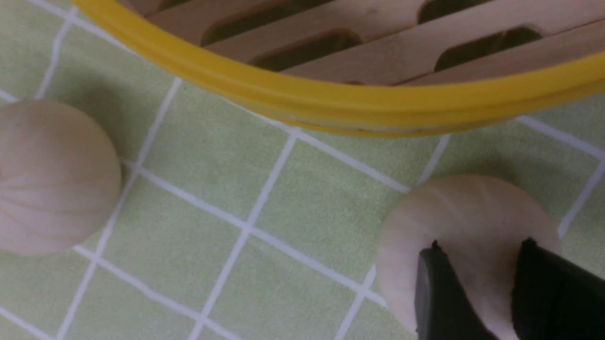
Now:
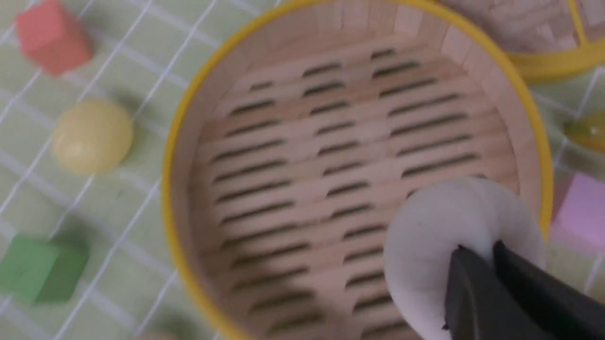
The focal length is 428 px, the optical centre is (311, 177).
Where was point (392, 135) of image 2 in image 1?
out of view
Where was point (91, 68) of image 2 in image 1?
out of view
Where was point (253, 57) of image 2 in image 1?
out of view
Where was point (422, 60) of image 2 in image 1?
out of view
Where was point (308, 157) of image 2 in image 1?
out of view
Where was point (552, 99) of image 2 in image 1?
out of view
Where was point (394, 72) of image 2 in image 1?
out of view
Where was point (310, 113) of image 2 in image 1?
out of view
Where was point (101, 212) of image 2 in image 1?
out of view
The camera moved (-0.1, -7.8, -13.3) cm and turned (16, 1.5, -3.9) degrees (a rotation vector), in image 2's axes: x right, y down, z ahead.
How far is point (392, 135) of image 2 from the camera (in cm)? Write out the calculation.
Match in image 1: out of view, so can't triangulate
Depth ≈ 28.6 cm
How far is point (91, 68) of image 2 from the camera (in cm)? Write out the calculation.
Match in image 1: out of view, so can't triangulate
Depth ≈ 34.6 cm
